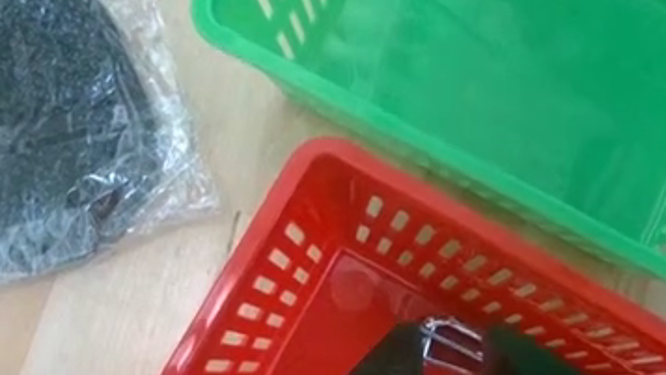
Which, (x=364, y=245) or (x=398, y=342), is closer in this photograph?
(x=398, y=342)

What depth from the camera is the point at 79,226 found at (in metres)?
0.180

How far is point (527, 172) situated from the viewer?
189 mm

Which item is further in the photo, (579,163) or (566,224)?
(579,163)

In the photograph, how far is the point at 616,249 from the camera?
12.9cm

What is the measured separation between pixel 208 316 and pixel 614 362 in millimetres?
105

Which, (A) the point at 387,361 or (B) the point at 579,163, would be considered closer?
(A) the point at 387,361

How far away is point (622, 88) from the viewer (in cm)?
19.5

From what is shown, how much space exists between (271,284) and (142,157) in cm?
6.3

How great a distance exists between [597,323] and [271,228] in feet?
0.259

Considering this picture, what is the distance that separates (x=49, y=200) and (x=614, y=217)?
6.69 inches

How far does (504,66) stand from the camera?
19.7cm

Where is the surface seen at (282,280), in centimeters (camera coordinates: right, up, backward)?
(-1.2, -2.4, -15.3)

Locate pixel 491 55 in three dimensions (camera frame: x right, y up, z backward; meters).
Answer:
(0.052, 0.043, -0.197)

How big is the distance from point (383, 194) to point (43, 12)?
0.396ft

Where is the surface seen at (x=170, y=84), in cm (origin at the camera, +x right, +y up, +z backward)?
(-4.8, 3.0, -19.3)

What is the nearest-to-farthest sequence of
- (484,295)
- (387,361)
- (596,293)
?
(387,361)
(596,293)
(484,295)

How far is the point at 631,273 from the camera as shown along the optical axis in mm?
183

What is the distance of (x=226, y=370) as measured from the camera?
0.146 m

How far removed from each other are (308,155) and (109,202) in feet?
0.255

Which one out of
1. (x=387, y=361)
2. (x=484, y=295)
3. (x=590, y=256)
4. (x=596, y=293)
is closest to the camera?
(x=387, y=361)

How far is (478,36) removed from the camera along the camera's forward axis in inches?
7.83

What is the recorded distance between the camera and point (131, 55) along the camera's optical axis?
19.4 cm
